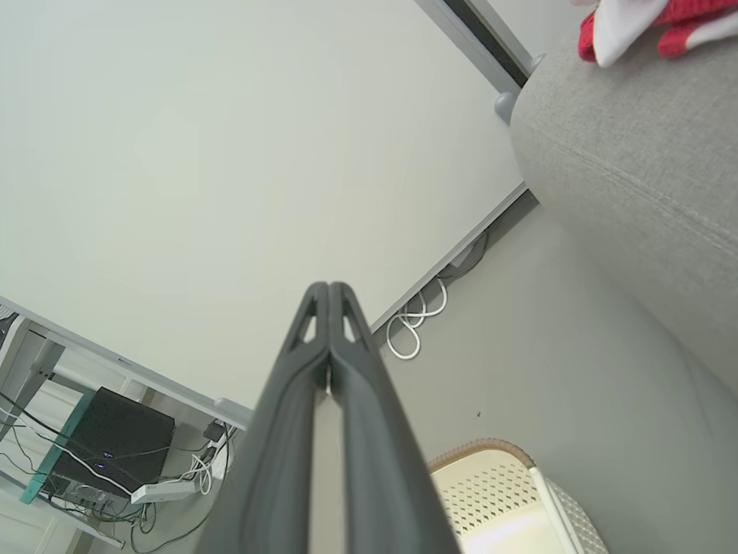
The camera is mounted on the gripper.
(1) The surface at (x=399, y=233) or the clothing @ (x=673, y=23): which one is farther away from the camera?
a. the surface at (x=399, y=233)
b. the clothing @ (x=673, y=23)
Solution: a.
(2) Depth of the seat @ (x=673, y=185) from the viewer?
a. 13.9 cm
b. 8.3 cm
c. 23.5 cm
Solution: c.
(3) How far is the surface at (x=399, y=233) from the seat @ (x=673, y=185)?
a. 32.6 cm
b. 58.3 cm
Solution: b.
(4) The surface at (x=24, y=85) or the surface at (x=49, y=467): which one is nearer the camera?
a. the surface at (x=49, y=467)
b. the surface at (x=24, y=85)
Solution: b.
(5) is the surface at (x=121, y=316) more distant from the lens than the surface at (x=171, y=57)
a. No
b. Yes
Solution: b.
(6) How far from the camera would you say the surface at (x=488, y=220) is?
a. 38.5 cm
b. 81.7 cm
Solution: b.
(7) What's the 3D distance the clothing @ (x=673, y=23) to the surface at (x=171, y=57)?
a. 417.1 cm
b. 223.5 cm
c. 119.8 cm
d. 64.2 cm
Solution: d.
